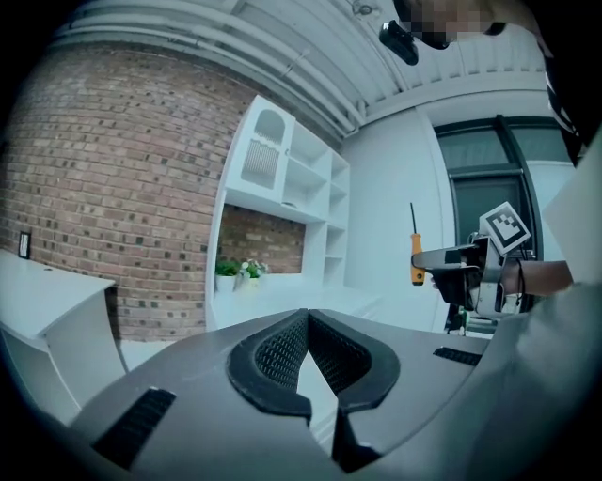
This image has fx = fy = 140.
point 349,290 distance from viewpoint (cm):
104.7
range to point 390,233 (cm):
118.7
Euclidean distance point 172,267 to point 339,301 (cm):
97.6
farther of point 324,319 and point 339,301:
point 339,301
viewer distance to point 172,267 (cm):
62.6
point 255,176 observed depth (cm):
66.3
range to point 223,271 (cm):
63.9
